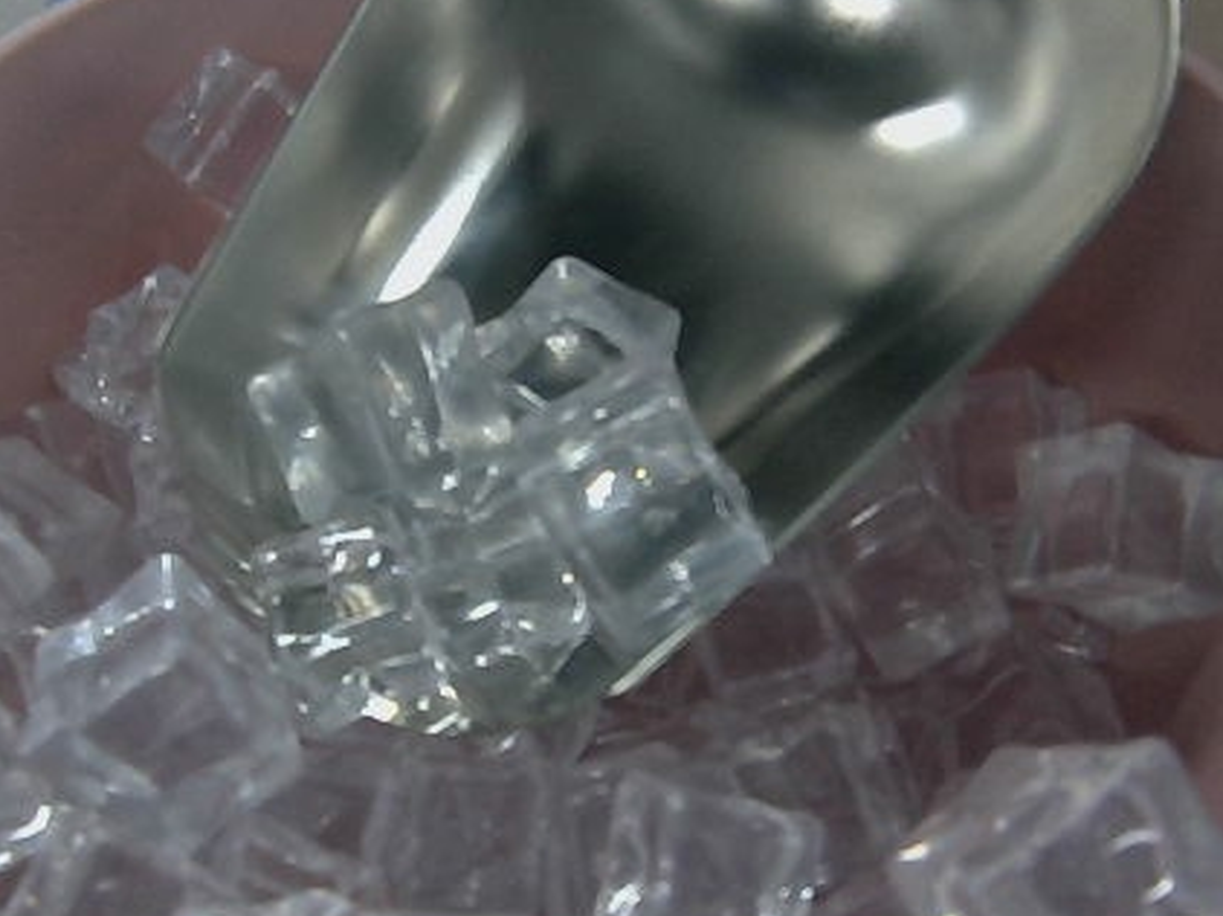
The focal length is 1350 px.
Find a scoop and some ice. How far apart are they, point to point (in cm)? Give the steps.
Scoop: pixel (810, 62), depth ≈ 18.6 cm
Ice: pixel (1036, 844), depth ≈ 13.0 cm
Difference across the image ≈ 9.4 cm
Depth difference = 18.6 - 13.0 = 5.6 cm
Straight-line distance = sqrt(difference across the image^2 + depth difference^2) = sqrt(9.4^2 + 5.6^2) = 10.9 cm
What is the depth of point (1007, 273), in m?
0.17
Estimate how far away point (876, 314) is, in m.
0.18
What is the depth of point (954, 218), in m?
0.18
